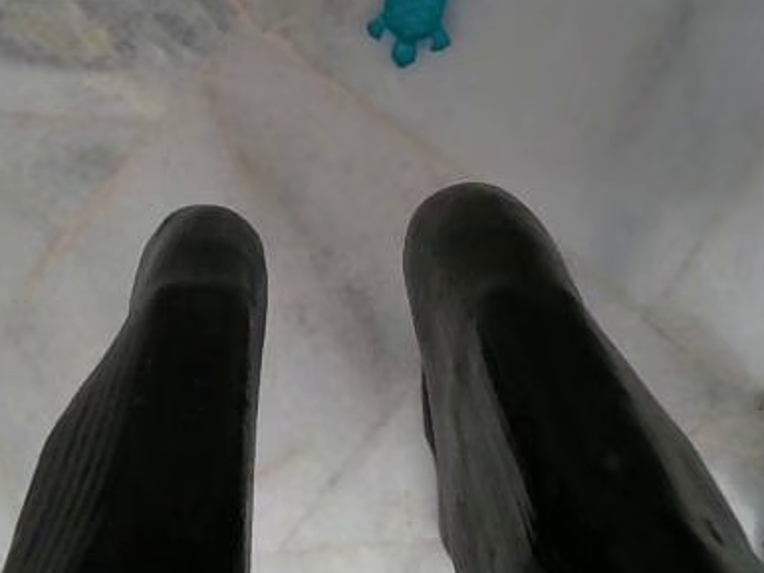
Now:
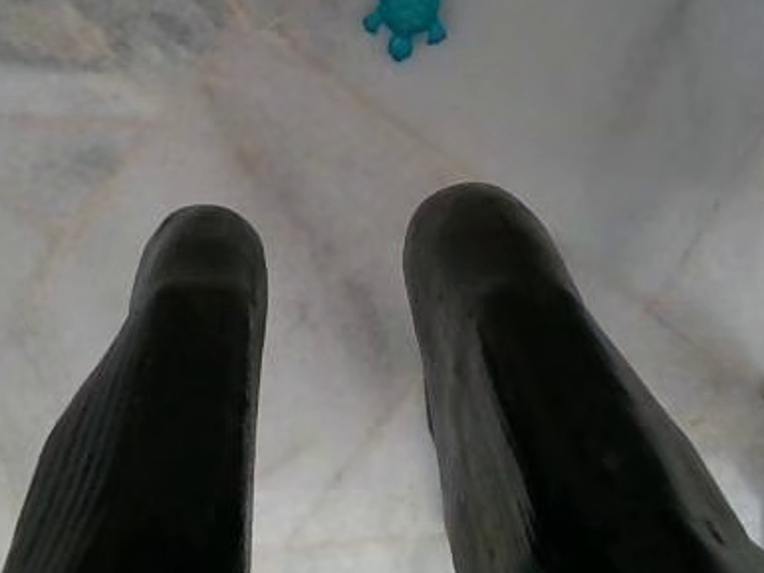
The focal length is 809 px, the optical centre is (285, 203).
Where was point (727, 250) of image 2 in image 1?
[725, 262]
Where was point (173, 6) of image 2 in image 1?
[178, 8]
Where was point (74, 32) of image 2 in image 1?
[78, 31]
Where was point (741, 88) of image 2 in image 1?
[742, 100]
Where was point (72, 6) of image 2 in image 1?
[76, 6]
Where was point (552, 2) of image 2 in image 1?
[556, 12]
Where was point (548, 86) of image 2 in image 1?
[550, 95]
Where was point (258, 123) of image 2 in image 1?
[261, 126]
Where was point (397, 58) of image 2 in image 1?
[401, 64]
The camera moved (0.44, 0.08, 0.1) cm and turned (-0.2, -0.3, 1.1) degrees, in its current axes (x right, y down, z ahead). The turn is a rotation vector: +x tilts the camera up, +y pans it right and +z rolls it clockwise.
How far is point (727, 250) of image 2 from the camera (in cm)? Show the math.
In image 1: (725, 262)
Lens distortion: small
Corrected for the turn = (725, 262) rotated by (0.2, 0.3, -1.1) degrees = (731, 251)
Disparity in x = 731 − 727 = 4 px, too small to triangulate
Estimated depth ≈ 63.0 cm
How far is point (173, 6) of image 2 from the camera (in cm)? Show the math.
In image 1: (178, 8)
Lens distortion: small
Corrected for the turn = (178, 8) rotated by (0.2, 0.3, -1.1) degrees = (178, 7)
Disparity in x = 178 − 173 = 5 px, too small to triangulate
Estimated depth ≈ 69.7 cm
